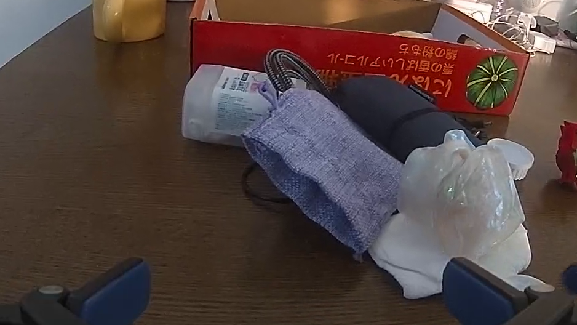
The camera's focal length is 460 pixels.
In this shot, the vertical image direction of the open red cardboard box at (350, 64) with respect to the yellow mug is down.
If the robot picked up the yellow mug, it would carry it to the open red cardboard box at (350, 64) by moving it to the right in the frame.
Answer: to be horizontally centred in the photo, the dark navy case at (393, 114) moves left.
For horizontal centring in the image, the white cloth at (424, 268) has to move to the left.
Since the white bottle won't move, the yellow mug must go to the right in the image to meet it.
